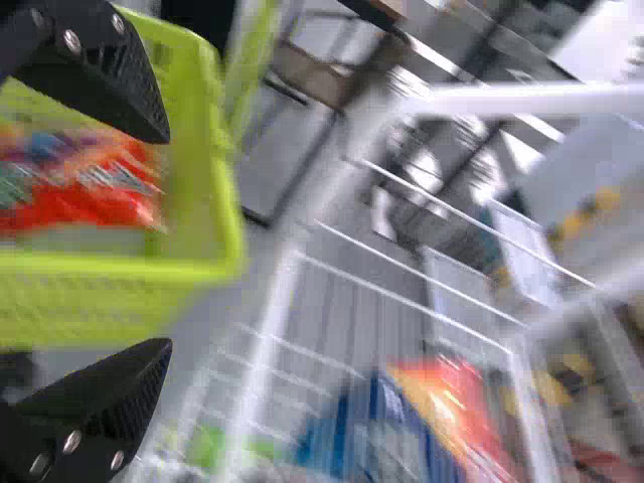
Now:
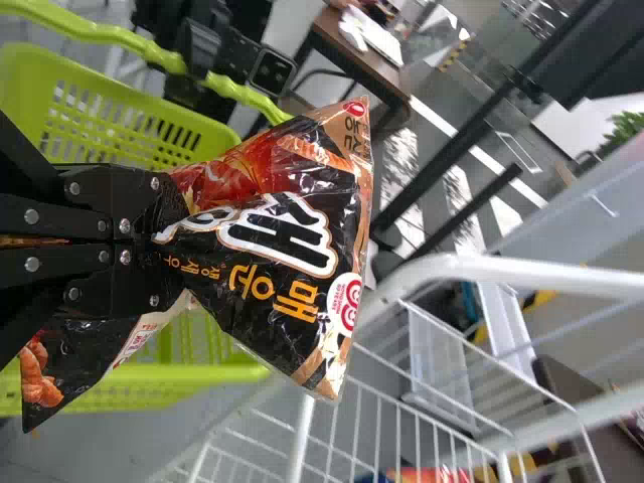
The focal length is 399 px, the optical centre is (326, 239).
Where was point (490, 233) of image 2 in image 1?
[509, 174]
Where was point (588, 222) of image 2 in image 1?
[611, 141]
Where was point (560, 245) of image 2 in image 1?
[583, 169]
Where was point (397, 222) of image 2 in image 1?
[410, 170]
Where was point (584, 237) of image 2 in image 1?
[608, 158]
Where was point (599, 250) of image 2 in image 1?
[625, 168]
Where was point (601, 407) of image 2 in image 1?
[622, 274]
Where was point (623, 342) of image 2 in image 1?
out of view
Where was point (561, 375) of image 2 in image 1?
hidden
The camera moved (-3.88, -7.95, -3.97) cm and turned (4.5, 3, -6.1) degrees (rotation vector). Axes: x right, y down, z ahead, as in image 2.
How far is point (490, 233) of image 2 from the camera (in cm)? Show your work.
Same point in image 1: (509, 174)
Lens distortion: small
Corrected for the turn = (509, 174) rotated by (-4.5, -3, 6.1) degrees = (487, 225)
Shift in y = 225 - 233 = -8 px, too small to triangulate
Depth by eye ~ 365.0 cm
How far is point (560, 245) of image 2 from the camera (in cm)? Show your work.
Same point in image 1: (583, 169)
Lens distortion: small
Corrected for the turn = (583, 169) rotated by (-4.5, -3, 6.1) degrees = (557, 228)
Shift in y = 228 - 245 = -17 px
Pixels from centre = 228 - 239 = -11 px
Depth = (focal length * move down - pixels from centre * move ahead) / shift = (399 * (-7.95) - (-11) * (-3.97)) / (-17) = (-3172.05 - 43.67) / (-17) = -3215.72 / (-17) = 189.2 cm
